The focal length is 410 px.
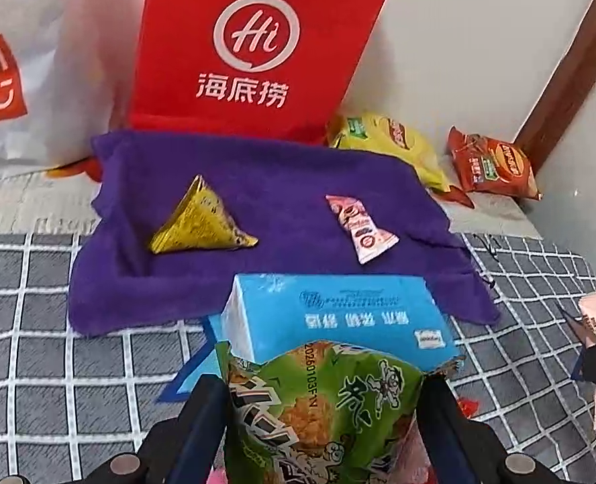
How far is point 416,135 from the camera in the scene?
0.585 meters

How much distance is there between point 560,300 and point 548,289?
25 millimetres

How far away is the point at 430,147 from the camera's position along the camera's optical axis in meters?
0.583

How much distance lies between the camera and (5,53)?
260 mm

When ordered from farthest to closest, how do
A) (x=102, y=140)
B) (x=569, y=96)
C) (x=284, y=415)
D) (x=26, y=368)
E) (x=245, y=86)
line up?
1. (x=569, y=96)
2. (x=245, y=86)
3. (x=102, y=140)
4. (x=26, y=368)
5. (x=284, y=415)

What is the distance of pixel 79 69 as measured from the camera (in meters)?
0.324

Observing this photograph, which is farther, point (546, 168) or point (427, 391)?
point (546, 168)

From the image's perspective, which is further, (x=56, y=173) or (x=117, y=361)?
(x=56, y=173)

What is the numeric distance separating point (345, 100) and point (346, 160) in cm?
14.3

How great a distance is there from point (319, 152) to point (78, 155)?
271 millimetres

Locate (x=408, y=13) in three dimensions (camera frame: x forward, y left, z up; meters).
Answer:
(0.505, -0.149, 0.326)

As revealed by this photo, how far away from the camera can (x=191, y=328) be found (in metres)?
0.295

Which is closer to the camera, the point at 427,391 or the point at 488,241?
the point at 427,391

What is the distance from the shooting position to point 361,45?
0.400 meters

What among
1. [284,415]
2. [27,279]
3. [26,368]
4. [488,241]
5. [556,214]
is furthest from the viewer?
[556,214]

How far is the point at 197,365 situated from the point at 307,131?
11.64 inches

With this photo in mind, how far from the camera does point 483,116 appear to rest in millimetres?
674

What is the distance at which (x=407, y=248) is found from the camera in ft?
1.428

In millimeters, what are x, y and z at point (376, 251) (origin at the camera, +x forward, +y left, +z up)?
(361, -69, -8)

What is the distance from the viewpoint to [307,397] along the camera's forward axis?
0.094 metres

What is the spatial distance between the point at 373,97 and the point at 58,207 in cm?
45.8

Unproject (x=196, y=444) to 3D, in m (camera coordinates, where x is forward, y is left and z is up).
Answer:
(0.080, 0.023, -0.043)

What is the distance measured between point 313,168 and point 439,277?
0.651 feet
